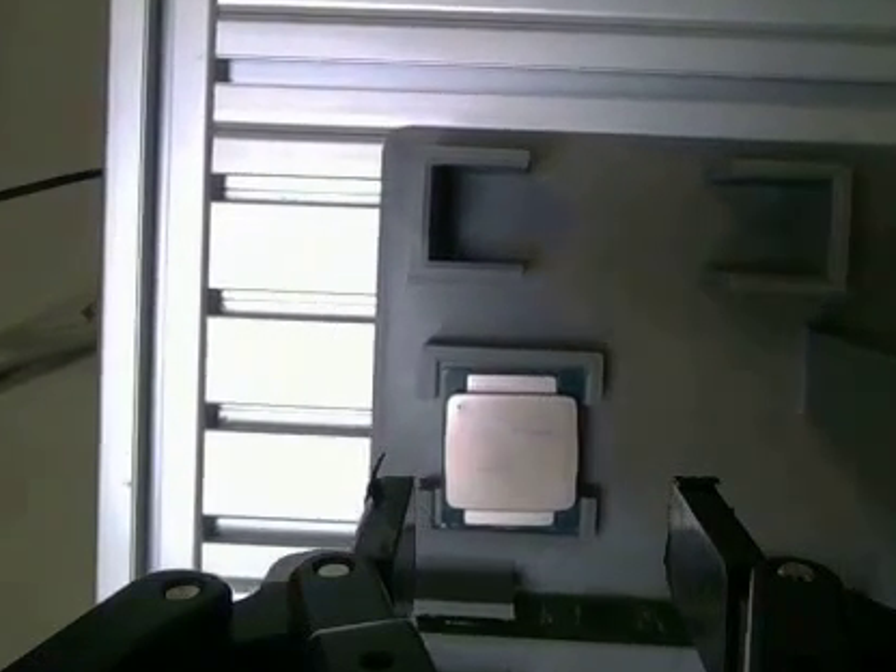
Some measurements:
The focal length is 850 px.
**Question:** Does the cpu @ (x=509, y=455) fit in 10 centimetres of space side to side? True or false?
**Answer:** true

